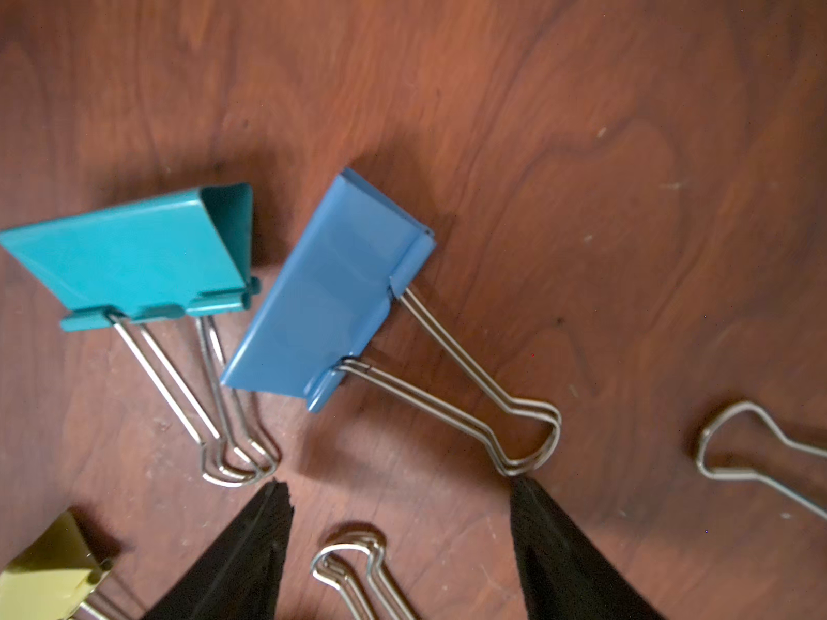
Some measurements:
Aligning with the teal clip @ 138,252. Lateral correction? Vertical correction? left by 59 mm, up by 64 mm
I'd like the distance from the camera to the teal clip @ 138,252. 76 mm
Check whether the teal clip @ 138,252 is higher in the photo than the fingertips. yes
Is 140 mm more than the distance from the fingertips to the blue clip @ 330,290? yes
